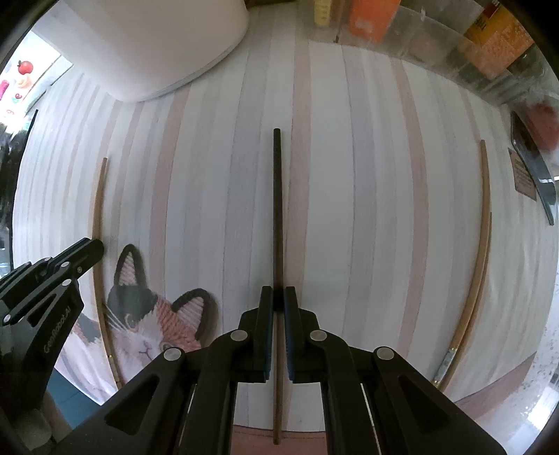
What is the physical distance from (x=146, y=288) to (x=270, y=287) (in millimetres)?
90

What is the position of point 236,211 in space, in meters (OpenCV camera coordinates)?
(-0.029, -0.016, 0.124)

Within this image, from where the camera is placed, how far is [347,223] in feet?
0.401

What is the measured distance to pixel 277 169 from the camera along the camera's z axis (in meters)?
0.124

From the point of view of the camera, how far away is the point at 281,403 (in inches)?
4.86

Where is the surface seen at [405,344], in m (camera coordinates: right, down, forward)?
(0.082, 0.074, 0.121)

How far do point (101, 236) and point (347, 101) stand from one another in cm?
21.1

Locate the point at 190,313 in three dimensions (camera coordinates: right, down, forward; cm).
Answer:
(-6.1, 4.8, 12.3)

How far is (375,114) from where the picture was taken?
0.396 feet

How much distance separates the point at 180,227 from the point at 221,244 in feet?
0.098

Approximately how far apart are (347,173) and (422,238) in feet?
0.209

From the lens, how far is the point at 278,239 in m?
0.123

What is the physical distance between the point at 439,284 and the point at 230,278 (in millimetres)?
138

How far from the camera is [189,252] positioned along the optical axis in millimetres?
124

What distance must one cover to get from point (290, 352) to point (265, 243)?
0.067 metres

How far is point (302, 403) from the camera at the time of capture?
0.120 meters

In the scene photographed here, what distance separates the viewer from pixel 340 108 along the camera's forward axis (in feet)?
0.400

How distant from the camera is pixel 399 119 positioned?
0.120 m
